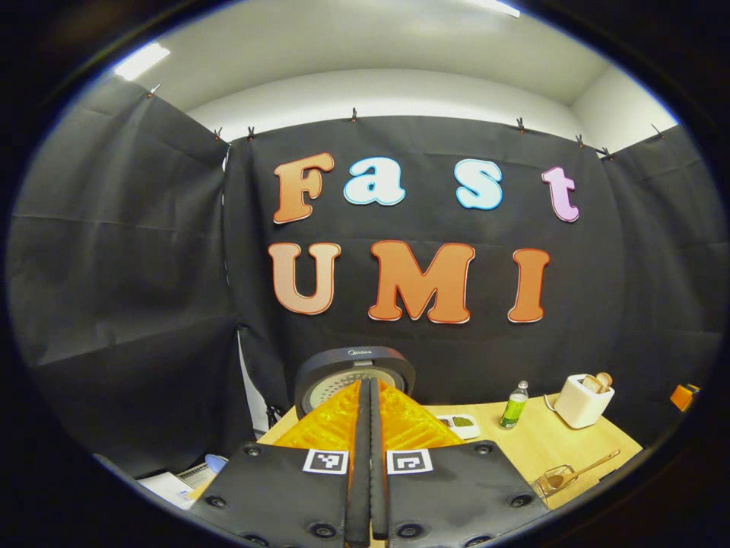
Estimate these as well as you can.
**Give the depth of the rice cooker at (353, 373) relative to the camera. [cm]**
It's about 37.9cm away.

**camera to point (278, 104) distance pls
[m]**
That's 0.982m.

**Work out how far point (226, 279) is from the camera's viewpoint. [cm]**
It's 101.0cm away.

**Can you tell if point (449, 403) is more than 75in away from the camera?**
no

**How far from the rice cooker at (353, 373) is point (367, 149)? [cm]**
I get 93.5cm.

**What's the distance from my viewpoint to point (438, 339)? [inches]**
Around 32.6in.

